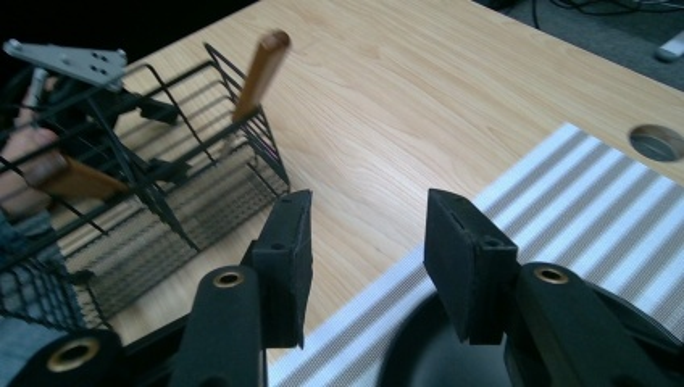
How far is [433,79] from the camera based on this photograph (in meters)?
0.42

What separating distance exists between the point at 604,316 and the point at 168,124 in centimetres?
46.9

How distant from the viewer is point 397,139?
37.4 centimetres

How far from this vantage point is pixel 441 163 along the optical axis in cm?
35.1

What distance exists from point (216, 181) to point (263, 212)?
0.241 ft

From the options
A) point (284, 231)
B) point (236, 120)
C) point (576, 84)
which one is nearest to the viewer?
point (284, 231)

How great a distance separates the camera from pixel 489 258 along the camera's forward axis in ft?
0.23

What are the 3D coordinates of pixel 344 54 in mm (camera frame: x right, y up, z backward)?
(4, 185, -464)

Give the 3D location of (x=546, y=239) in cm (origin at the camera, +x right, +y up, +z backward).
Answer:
(17.4, -3.9, -29.7)

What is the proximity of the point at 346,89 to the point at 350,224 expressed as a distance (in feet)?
0.61

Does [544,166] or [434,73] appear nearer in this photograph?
[544,166]

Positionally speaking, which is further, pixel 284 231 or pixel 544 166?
pixel 544 166

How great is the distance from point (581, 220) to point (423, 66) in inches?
9.76

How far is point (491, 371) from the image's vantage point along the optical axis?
243 millimetres

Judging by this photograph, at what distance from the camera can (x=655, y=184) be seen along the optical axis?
315mm

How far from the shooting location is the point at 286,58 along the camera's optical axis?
47.1 centimetres

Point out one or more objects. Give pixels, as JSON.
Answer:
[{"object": "rack", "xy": [154, 202]}]

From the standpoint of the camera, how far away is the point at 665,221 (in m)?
0.29
